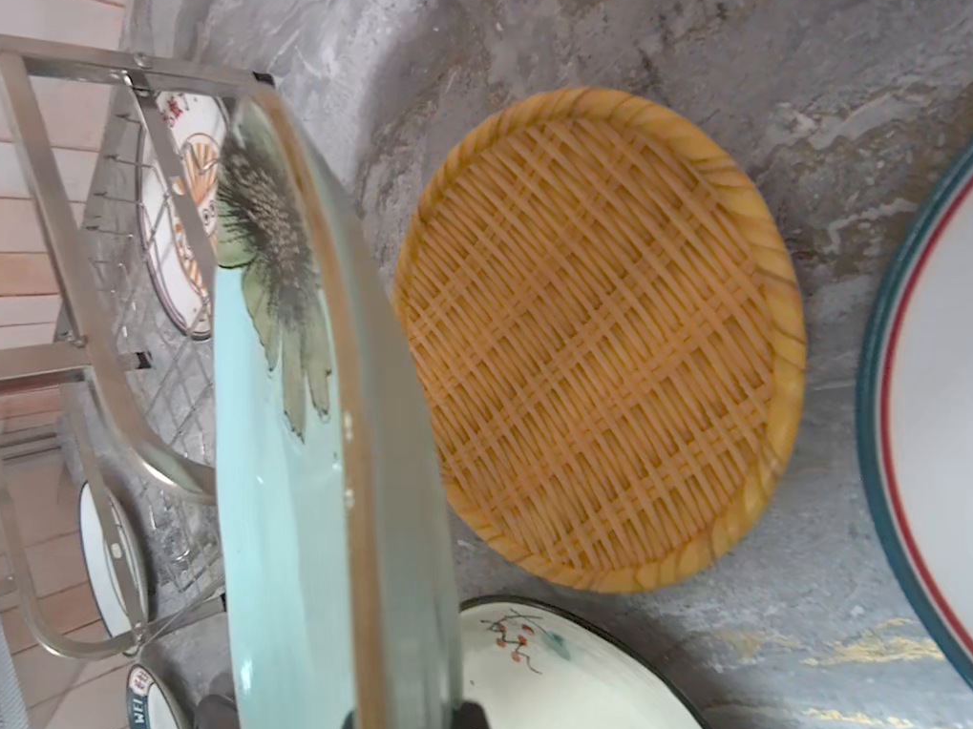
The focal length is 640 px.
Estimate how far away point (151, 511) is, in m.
0.680
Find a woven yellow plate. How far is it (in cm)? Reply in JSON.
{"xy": [596, 281], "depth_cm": 24.5}
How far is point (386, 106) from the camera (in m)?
0.328
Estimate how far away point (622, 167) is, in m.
0.223
